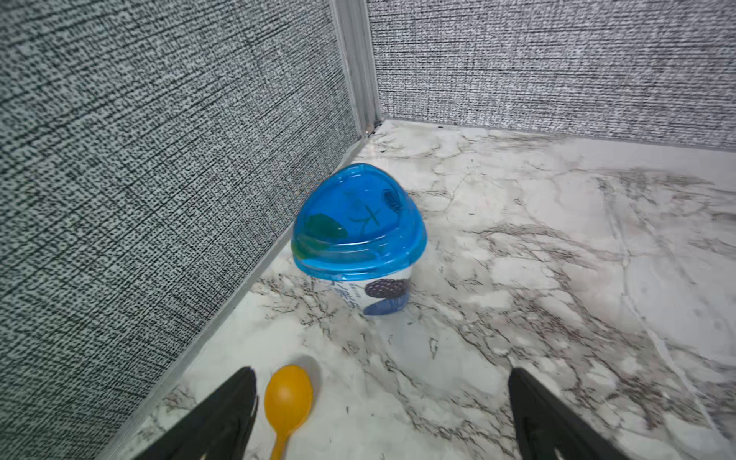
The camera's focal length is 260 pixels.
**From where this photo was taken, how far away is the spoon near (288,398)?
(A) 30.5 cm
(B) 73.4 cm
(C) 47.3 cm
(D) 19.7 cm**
(D)

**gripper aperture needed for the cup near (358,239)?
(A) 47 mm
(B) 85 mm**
(B)

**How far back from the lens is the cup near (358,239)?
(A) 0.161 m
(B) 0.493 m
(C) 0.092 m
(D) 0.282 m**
(A)

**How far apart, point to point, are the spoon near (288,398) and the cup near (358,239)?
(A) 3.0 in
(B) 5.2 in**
(B)

